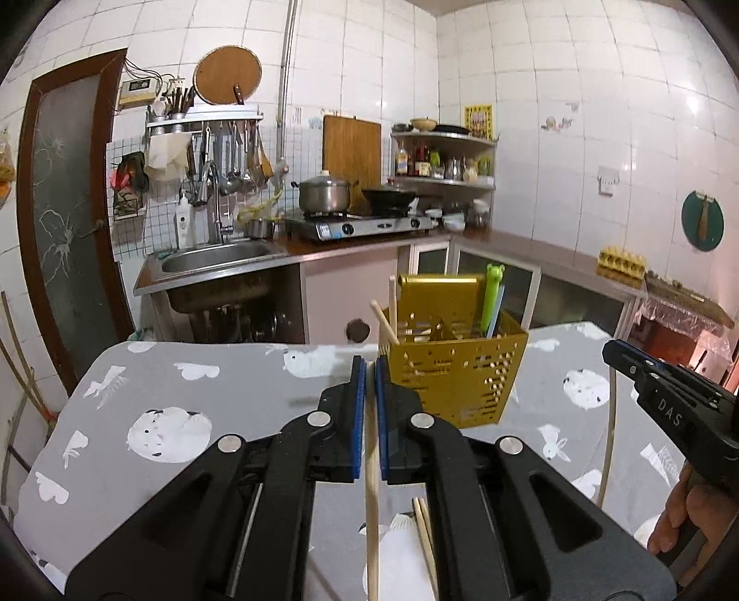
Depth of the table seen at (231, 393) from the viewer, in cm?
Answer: around 33.9 cm
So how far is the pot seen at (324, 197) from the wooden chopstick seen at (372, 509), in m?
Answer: around 1.266 m
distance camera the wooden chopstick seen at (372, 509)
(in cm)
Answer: around 9.4 cm
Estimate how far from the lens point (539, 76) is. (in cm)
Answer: around 124.8 cm
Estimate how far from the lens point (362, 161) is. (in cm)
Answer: around 169.1 cm
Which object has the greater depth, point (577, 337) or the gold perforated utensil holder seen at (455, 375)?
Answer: point (577, 337)
